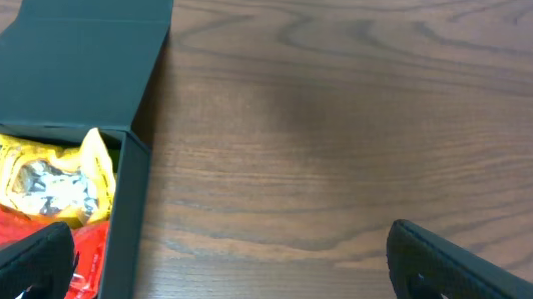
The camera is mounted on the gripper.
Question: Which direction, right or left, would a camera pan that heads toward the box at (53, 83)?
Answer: Left.

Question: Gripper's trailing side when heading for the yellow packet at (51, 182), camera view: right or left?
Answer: Right.

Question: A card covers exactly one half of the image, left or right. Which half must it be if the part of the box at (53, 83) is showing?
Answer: Right.

